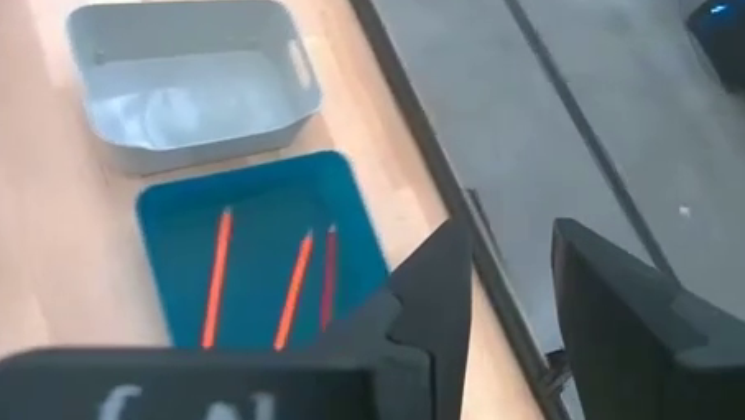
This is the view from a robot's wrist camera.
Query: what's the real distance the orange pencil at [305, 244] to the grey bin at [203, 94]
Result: 189 mm
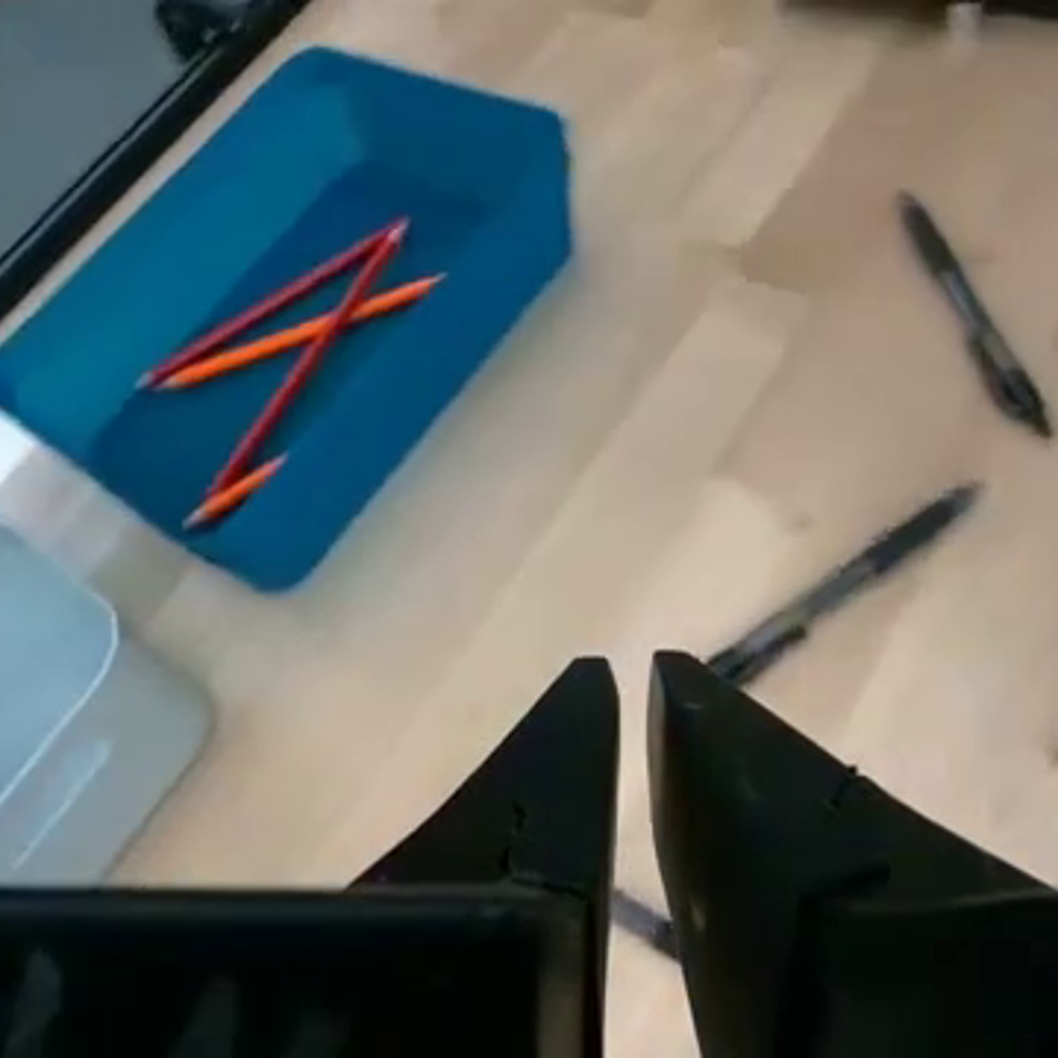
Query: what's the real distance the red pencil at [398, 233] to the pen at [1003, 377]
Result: 297 mm
